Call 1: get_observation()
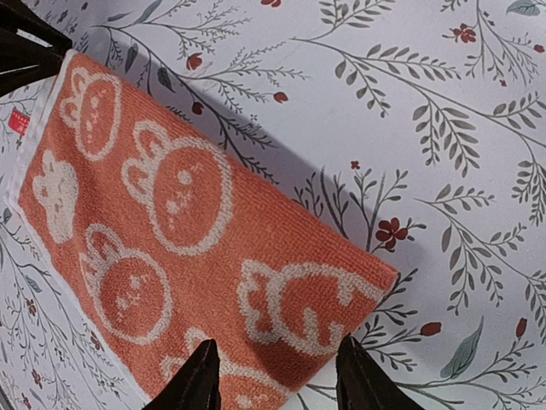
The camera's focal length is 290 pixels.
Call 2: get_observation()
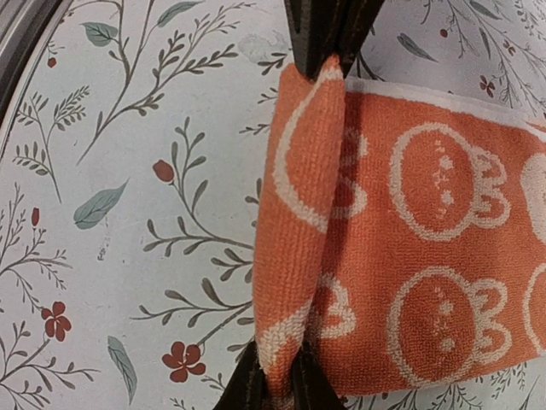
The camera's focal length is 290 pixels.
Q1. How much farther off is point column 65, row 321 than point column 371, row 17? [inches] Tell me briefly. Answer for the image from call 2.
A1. Around 1.1 in deeper.

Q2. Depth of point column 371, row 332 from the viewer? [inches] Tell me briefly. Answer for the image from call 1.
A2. 4.5 in or so.

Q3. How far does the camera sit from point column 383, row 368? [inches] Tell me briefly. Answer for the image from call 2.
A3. It's about 3.5 in away.

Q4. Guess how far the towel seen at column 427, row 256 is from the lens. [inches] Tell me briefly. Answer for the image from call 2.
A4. 3.9 in.

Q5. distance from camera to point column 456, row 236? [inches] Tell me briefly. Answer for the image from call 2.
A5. Close to 4.0 in.

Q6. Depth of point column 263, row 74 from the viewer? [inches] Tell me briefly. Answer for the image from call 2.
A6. I'd say 4.8 in.

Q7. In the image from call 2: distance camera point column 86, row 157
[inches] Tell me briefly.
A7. 4.4 in or so.

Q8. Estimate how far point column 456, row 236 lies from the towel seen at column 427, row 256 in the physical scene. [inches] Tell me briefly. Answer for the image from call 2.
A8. The distance is about 0.7 in.

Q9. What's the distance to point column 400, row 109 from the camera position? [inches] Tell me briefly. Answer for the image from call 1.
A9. Roughly 4.7 in from the viewpoint.

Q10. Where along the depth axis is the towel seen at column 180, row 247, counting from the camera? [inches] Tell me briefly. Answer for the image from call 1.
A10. It's roughly 4.7 in from the lens.

